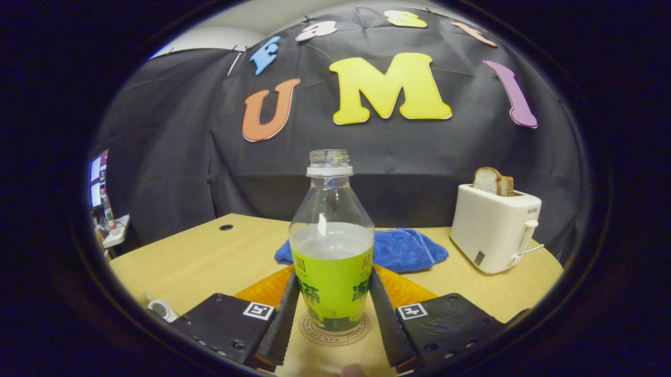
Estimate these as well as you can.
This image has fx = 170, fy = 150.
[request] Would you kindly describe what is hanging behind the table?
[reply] A black cloth backdrop decorated with large colourful letters hangs behind the table.
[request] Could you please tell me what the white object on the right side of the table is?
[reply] A toaster with bread slices
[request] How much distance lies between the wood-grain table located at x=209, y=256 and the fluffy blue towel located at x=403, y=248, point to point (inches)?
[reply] 18.9 inches
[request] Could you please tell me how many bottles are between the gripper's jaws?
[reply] One bottle
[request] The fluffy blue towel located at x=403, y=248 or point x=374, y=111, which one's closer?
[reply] the fluffy blue towel located at x=403, y=248
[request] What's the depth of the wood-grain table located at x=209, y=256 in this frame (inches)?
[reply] 12.2 inches
